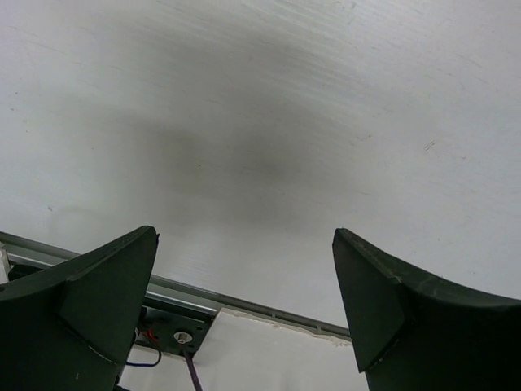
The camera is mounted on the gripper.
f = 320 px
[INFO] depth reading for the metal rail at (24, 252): 28.9 cm
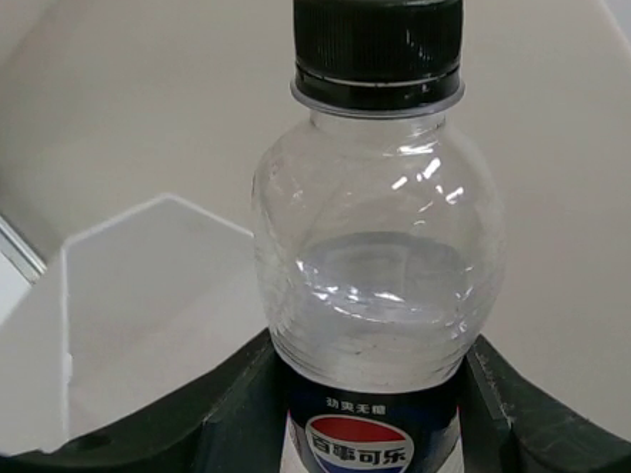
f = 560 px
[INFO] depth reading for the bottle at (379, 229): 10.4 cm
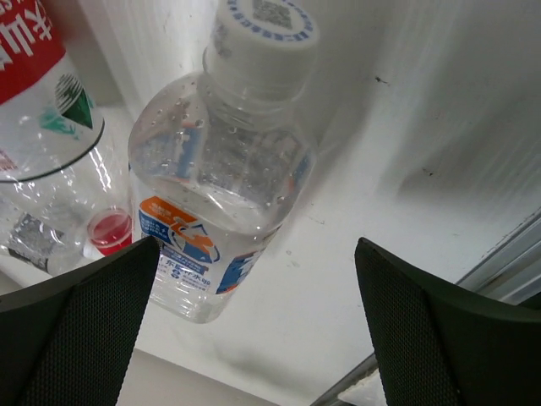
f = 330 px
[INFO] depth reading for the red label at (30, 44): 12.9 cm
